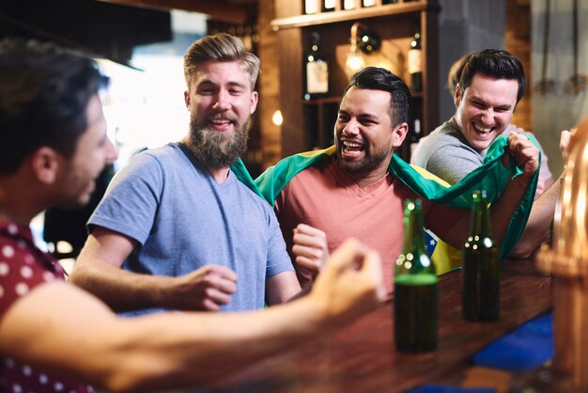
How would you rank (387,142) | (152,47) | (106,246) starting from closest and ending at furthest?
(106,246), (387,142), (152,47)

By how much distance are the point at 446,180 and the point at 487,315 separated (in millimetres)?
1354

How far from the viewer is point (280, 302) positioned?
2.20m

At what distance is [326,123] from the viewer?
4762mm

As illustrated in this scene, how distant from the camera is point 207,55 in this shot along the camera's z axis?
2.14 m

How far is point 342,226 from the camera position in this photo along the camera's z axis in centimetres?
245

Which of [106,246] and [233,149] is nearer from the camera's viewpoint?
[106,246]

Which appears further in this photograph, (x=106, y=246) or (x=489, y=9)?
(x=489, y=9)

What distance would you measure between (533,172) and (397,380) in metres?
1.32

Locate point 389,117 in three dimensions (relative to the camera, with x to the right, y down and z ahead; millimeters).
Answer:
(366, -305, 2568)

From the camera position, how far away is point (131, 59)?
7.46 m

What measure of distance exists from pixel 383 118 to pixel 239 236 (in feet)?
2.67

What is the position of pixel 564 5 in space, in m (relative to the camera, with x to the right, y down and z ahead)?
(2.25, -1.59, 5.57)

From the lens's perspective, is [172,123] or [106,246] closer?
[106,246]

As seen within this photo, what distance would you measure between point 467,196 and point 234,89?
0.90m

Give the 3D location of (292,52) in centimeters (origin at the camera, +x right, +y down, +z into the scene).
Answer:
(-1, -103, 476)

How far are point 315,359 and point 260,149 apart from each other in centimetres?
620

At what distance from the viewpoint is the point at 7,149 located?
1.05 m

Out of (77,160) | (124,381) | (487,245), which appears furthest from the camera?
(487,245)

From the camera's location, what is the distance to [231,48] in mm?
2143

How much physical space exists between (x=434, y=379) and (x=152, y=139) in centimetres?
688

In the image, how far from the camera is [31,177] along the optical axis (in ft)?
3.54

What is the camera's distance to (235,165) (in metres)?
2.25
